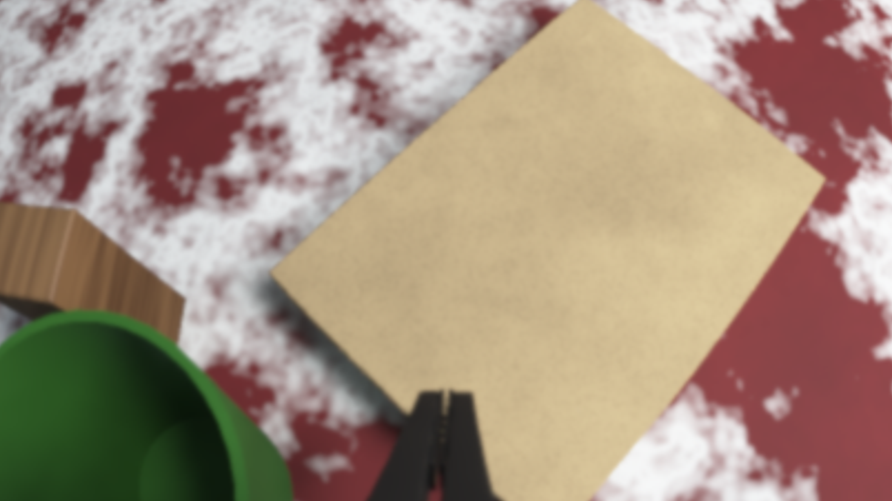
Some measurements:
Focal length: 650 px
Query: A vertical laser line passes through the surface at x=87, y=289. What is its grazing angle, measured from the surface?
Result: 0 deg
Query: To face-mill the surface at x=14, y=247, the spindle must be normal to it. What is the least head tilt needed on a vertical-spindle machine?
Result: 0 deg
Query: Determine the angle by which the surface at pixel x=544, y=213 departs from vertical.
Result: 90 deg
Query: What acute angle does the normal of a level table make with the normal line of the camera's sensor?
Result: 20 deg
